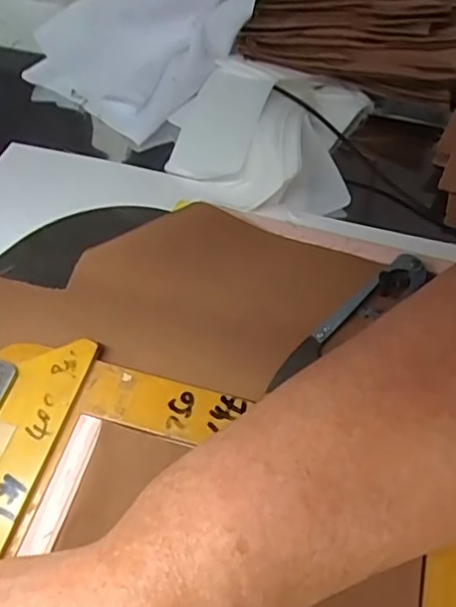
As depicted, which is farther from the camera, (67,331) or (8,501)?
(67,331)

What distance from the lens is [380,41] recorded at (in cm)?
34.3

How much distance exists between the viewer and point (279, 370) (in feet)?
0.882

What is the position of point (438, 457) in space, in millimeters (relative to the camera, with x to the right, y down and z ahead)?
(69, 50, 187)

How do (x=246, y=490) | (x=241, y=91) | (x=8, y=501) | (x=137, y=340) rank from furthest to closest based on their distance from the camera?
(x=241, y=91), (x=137, y=340), (x=8, y=501), (x=246, y=490)

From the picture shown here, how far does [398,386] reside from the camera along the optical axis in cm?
19.6

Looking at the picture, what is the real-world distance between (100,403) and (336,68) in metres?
0.252

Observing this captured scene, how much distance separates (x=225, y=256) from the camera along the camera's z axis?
0.298 metres

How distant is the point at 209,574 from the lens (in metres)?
0.171

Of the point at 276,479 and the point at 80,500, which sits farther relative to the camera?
the point at 80,500

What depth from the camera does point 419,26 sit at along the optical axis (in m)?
0.330

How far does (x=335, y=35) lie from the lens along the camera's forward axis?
1.146 ft

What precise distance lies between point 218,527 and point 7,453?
0.349 ft

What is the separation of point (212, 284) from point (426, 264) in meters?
0.114

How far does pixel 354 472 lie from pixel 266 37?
287 mm

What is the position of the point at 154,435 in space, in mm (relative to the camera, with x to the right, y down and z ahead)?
(-31, 56, 248)

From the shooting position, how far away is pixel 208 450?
0.202 metres

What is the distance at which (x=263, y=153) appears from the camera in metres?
0.311

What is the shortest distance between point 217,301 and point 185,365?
0.127 feet

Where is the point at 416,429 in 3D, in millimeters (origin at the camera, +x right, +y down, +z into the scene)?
(62, 42, 189)

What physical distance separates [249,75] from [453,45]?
12.6cm

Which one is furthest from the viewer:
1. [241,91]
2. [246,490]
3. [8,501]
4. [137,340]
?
[241,91]

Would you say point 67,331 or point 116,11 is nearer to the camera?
point 67,331
